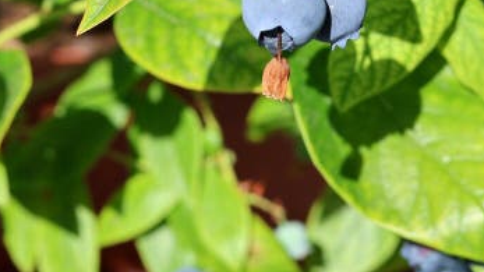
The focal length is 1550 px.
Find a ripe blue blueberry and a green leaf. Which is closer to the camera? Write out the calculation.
Ripe blue blueberry: at (283, 11), depth ~ 24.0 cm
Green leaf: at (419, 158), depth ~ 31.1 cm
Depths: 24.0 < 31.1
Answer: ripe blue blueberry
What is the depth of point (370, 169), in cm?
31.1
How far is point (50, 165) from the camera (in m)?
0.382
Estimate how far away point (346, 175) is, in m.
0.309
